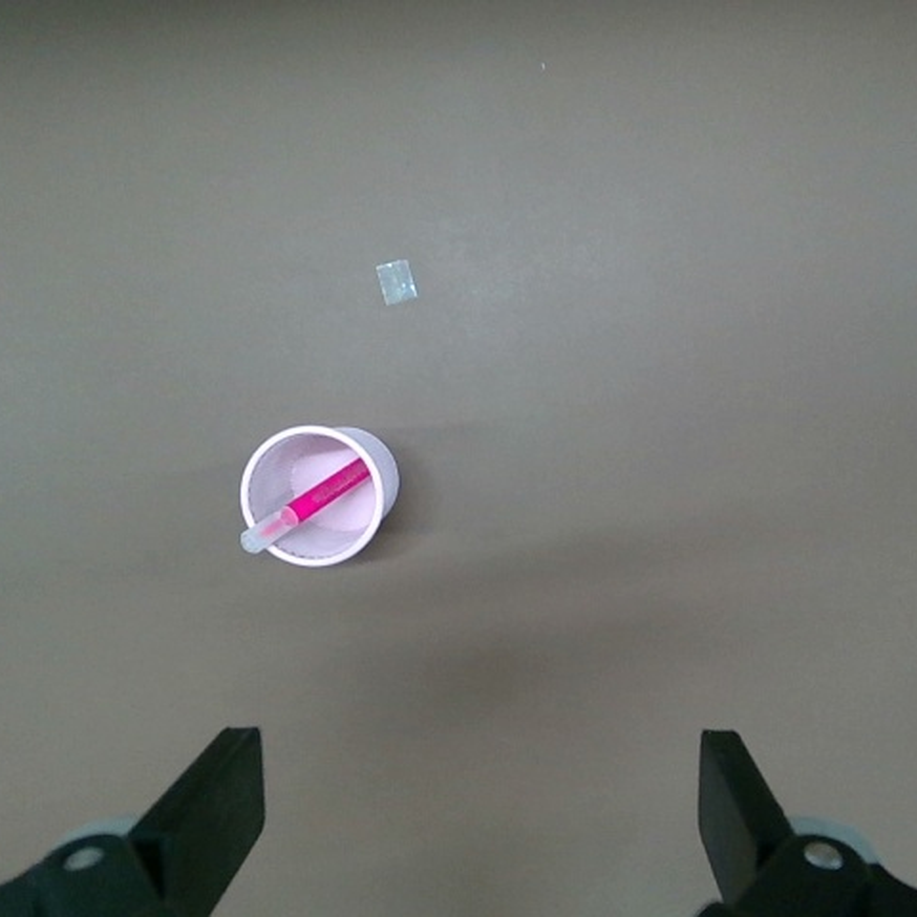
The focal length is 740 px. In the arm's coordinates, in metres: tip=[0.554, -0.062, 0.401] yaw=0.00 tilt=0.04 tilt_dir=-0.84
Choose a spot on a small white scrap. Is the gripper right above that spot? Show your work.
Small white scrap: pixel (396, 277)
Where the gripper would land: (503, 485)
Gap right in the image: about -0.076 m
Gap up in the image: about 0.156 m
Image right, in the arm's axes = (cos(yaw), sin(yaw)) = (cos(0.00), sin(0.00)) = (1.000, 0.000)
Image up, in the arm's axes = (-sin(yaw), cos(yaw)) = (0.000, 1.000)
Move = gap right * image right + gap up * image up = -0.076 * (1.000, 0.000) + 0.156 * (0.000, 1.000) = (-0.076, 0.156) m
New position = tip + move = (0.554, -0.062) + (-0.076, 0.156) = (0.478, 0.094) m
Length of the move = sqrt((-0.076)^2 + 0.156^2) = 0.174 m
Lined up (within 0.02 m)? 0.174 >= 0.02, so no
